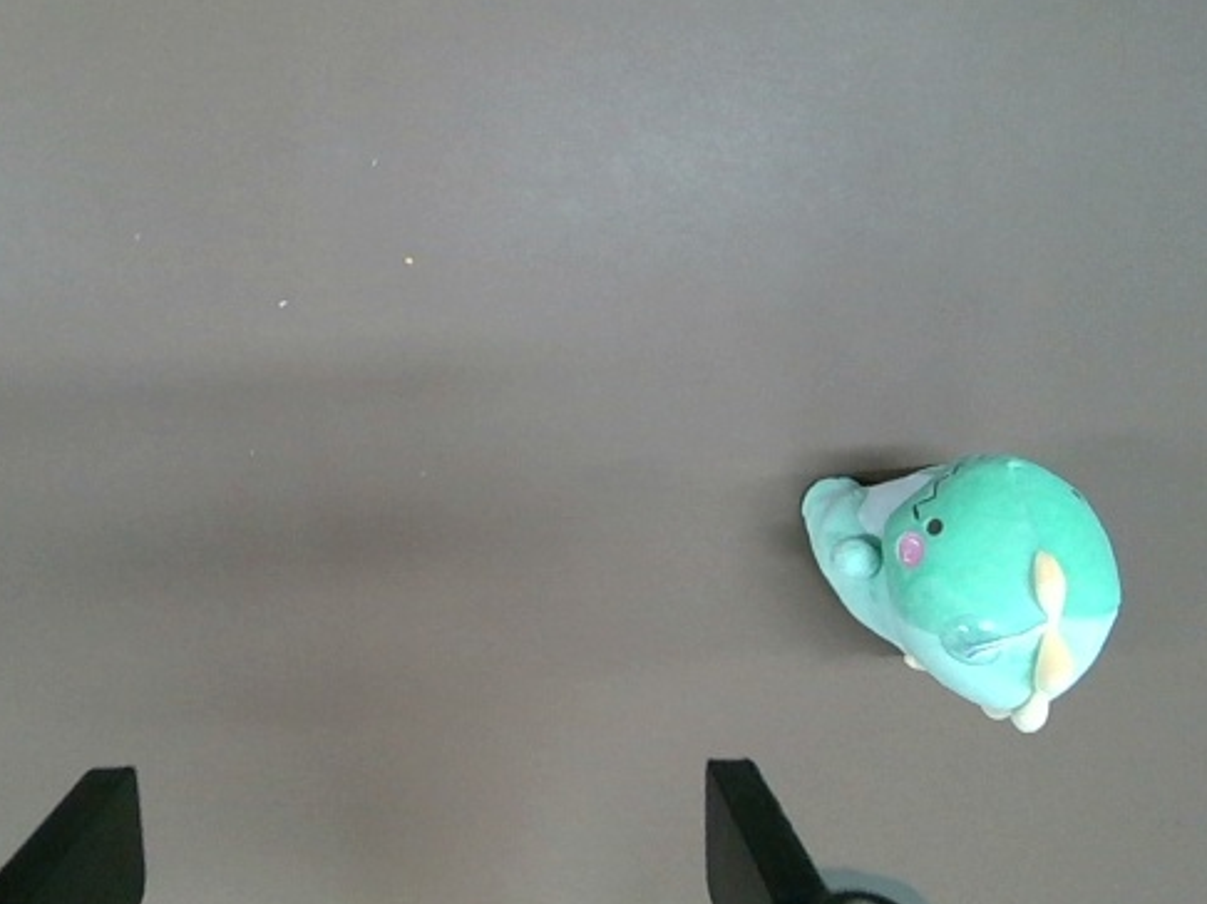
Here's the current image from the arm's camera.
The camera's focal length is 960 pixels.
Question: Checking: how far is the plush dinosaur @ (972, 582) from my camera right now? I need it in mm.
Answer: 445

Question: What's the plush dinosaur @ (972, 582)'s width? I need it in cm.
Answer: 13.9

